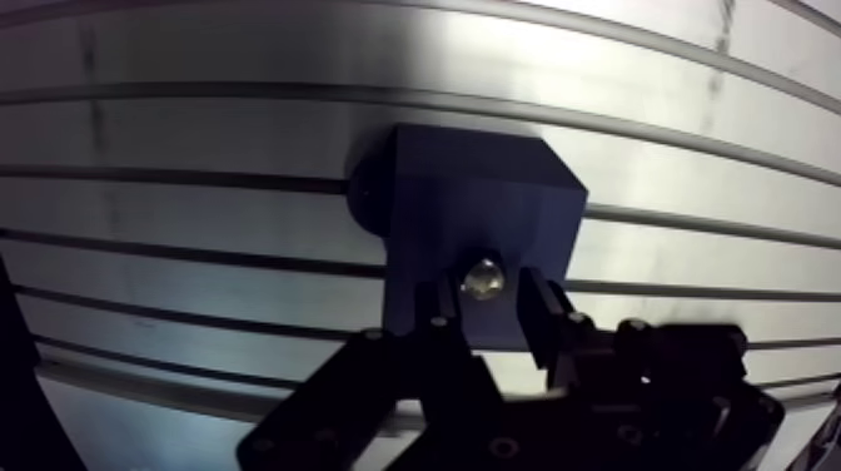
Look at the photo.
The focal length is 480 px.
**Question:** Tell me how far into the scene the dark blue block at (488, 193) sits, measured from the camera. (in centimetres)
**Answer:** It's roughly 17.3 centimetres from the lens.

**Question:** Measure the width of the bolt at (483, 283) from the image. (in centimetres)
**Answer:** 1.5 centimetres

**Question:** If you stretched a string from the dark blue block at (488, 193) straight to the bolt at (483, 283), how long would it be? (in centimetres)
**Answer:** Roughly 3.5 centimetres.

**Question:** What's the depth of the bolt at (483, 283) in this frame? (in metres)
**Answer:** The bolt at (483, 283) sits about 0.182 metres away.

